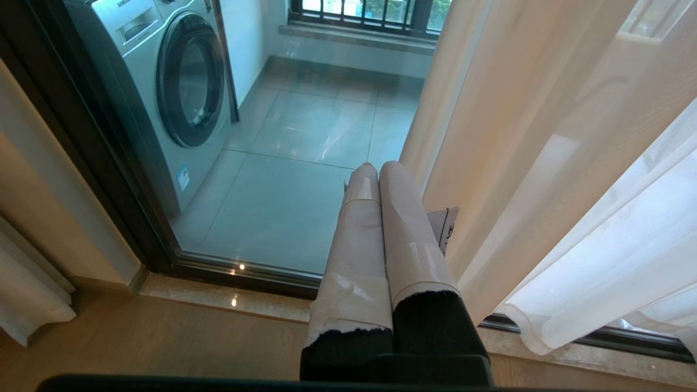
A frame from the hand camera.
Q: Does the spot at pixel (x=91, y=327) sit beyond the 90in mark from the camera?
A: nope
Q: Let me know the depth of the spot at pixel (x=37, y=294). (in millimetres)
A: 1003mm
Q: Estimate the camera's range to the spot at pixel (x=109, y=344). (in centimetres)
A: 107.9cm
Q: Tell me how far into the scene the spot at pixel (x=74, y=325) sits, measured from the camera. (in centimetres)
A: 111.7cm
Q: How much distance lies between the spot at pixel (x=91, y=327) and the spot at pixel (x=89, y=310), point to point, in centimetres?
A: 6.7cm
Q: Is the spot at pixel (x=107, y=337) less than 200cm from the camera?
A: yep
